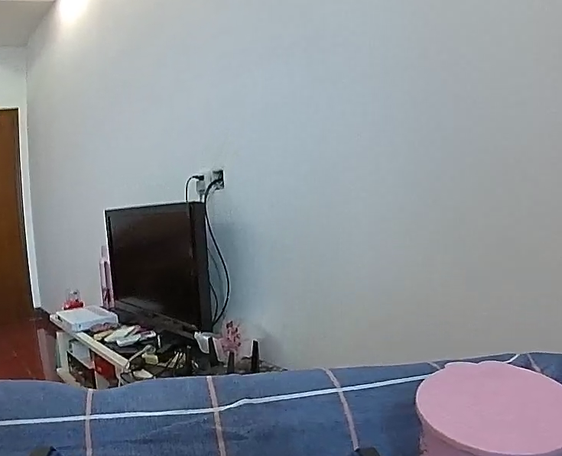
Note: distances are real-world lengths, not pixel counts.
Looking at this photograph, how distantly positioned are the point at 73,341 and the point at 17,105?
3.060 metres

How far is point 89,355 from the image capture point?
192.7cm

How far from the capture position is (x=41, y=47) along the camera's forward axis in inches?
139.63

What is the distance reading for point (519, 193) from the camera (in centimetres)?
90.2

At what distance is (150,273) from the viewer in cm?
180.7

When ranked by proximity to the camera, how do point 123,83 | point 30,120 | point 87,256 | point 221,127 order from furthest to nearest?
point 30,120, point 87,256, point 123,83, point 221,127

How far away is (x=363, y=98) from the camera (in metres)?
1.206

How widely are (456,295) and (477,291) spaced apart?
0.056 m

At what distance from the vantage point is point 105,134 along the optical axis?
8.155ft

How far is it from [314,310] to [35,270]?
3564mm

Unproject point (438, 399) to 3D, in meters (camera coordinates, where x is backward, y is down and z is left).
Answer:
(-0.241, 0.091, -0.091)

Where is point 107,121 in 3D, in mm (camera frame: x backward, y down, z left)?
(-2472, -632, 937)

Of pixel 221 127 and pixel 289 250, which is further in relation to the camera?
pixel 221 127

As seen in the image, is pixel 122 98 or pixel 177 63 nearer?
pixel 177 63

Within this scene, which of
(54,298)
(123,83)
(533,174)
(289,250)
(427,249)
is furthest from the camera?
(54,298)

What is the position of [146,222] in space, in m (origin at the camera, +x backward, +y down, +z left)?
(-1.809, -0.029, 0.526)

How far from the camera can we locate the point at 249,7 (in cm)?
152.5

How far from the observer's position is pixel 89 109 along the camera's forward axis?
2690mm

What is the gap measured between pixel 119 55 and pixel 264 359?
5.876ft

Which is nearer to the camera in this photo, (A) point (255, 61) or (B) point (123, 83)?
(A) point (255, 61)

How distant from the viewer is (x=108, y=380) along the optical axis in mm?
1776

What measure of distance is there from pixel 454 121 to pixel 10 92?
14.161 feet

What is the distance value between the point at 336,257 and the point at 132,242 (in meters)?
0.987
